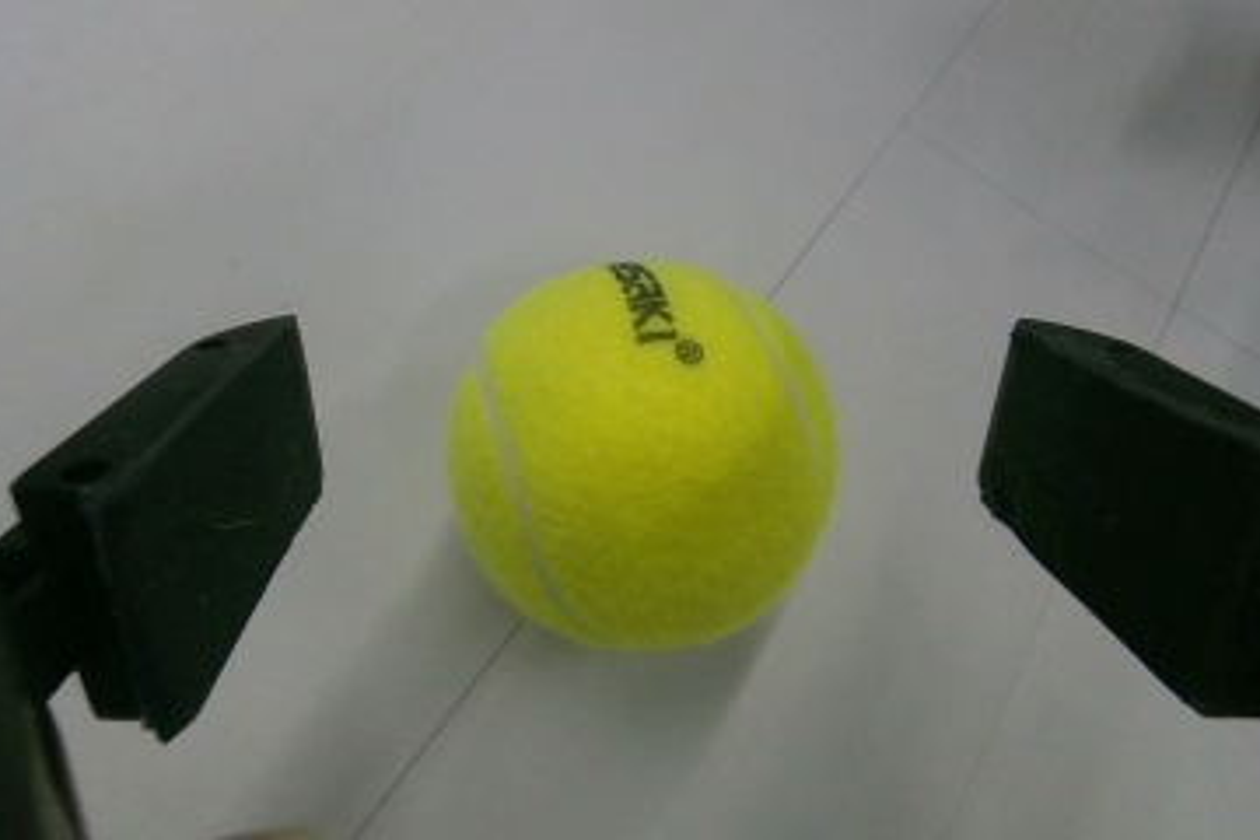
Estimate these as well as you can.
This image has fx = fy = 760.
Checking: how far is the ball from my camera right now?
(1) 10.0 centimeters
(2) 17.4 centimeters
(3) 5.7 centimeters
1
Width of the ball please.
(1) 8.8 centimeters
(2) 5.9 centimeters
2
